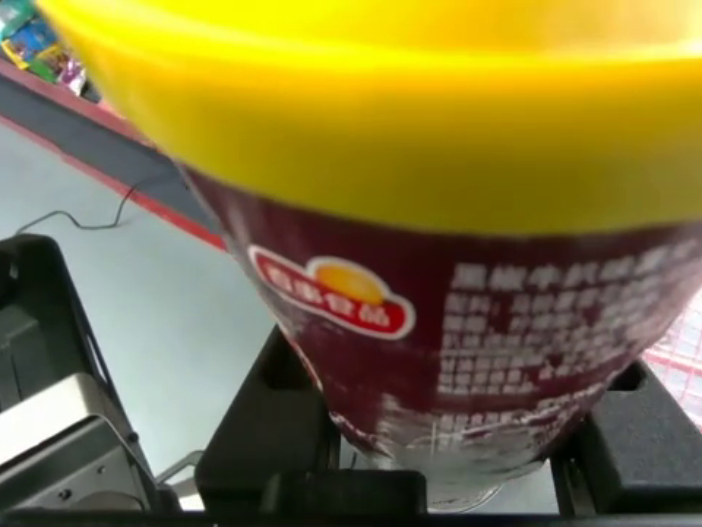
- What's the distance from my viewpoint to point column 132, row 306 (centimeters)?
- about 152.4 centimeters
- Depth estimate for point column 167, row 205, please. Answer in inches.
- about 59.2 inches
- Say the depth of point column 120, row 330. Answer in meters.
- about 1.502 meters
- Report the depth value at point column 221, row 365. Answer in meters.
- about 1.361 meters
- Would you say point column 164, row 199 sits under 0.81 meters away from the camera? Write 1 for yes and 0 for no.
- 0
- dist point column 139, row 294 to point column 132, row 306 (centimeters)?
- about 4.0 centimeters
